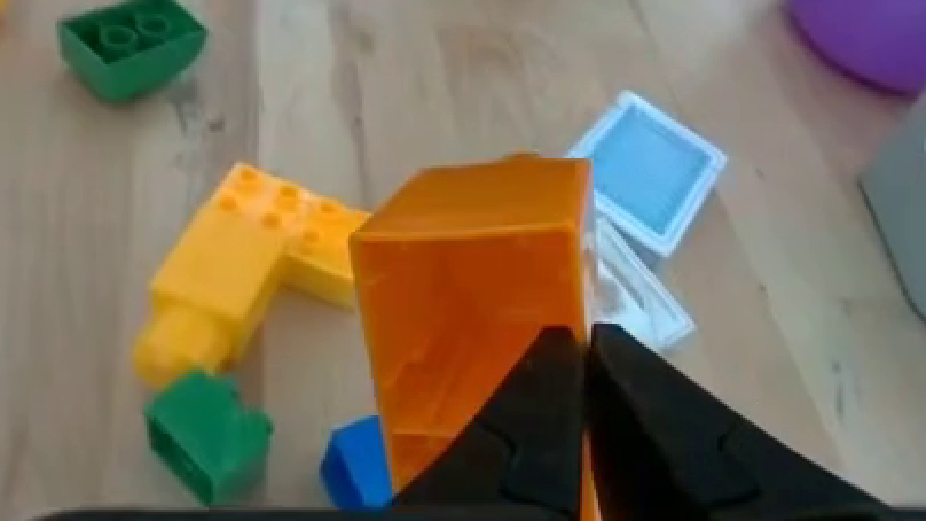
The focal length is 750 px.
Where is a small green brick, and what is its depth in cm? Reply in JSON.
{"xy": [209, 430], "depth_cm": 20.8}
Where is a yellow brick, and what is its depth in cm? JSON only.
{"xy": [246, 258], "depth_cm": 24.7}
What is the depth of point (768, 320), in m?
0.352
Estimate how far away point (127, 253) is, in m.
0.265
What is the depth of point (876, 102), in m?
0.517
